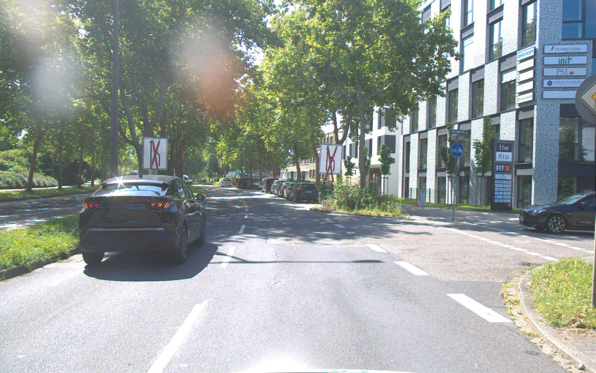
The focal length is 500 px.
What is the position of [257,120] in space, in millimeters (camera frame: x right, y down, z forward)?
(-5719, -7505, 62610)

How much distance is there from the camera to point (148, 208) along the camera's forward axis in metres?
8.27

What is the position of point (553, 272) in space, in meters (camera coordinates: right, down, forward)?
(4.48, 1.52, 8.96)

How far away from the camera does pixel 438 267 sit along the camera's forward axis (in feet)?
30.7

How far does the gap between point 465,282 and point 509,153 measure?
2248cm

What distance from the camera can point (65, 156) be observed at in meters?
64.6

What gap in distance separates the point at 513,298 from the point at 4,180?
204 feet

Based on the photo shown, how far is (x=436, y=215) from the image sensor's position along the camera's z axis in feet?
78.5

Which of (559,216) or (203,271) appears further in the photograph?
(559,216)

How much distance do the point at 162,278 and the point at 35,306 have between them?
213cm

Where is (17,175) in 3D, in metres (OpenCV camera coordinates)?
(-35.06, -0.94, 61.48)

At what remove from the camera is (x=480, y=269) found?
30.9 feet

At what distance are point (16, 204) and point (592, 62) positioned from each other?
38.8 metres

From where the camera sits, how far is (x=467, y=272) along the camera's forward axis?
8.91 meters

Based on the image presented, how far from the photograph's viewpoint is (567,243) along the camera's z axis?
46.7 feet

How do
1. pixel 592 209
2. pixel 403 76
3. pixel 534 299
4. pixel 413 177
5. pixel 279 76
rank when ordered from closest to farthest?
pixel 534 299
pixel 592 209
pixel 403 76
pixel 279 76
pixel 413 177

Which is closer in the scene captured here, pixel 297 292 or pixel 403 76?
pixel 297 292

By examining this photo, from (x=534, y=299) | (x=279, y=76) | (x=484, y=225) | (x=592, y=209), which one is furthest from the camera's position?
(x=279, y=76)

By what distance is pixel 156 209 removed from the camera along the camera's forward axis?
8.37 meters

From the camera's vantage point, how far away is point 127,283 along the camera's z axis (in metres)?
7.72

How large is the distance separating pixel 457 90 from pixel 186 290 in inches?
1520

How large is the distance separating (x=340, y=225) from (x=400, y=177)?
36958 mm

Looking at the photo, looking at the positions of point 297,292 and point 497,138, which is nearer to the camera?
point 297,292
